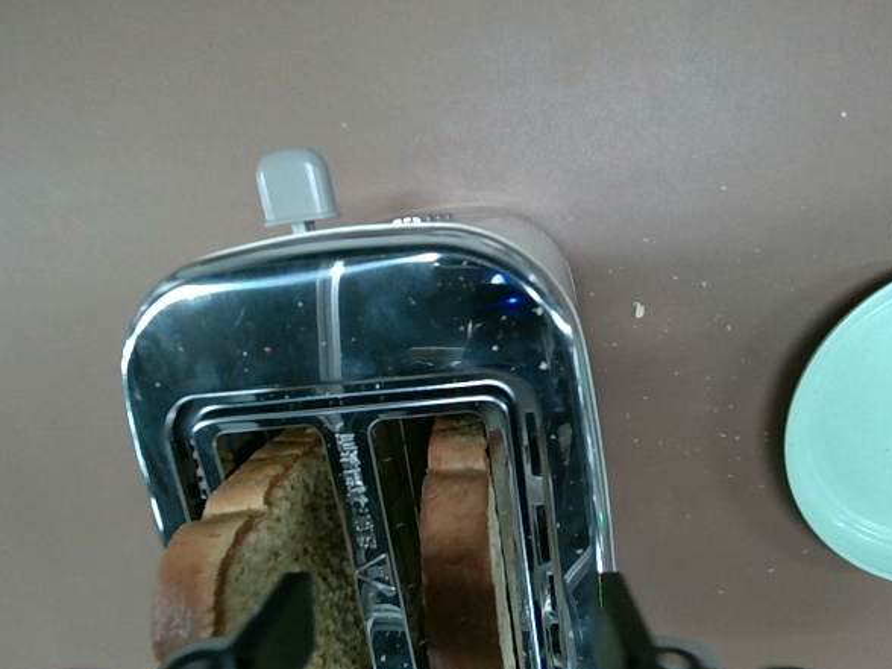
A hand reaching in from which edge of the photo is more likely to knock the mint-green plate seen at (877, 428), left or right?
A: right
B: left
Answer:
A
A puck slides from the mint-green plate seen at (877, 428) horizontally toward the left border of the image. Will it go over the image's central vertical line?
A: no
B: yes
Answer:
B
